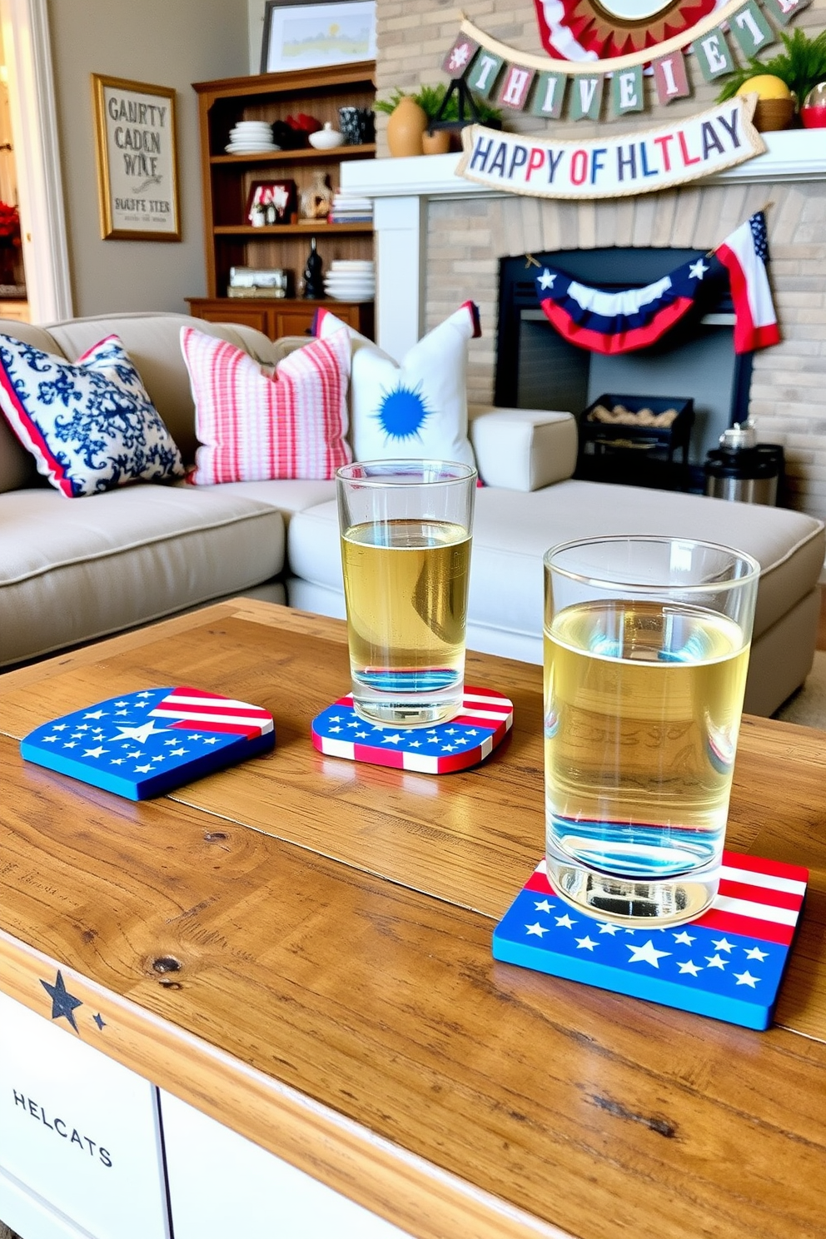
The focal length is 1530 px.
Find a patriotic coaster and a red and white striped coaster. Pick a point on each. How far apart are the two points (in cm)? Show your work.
Patriotic coaster: at (671, 955), depth ≈ 58.9 cm
Red and white striped coaster: at (417, 743), depth ≈ 70.9 cm
Difference across the image ≈ 12.1 cm
Depth difference = 70.9 - 58.9 = 12.0 cm
Total distance = √(difference across the image² + depth difference²) = √(12.1² + 12.0²) = 17.0 cm
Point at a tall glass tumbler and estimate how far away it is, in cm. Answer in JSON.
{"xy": [642, 719], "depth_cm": 58.0}
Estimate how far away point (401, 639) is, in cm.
70.7
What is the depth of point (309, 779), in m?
0.70
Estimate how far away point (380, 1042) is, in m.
0.57
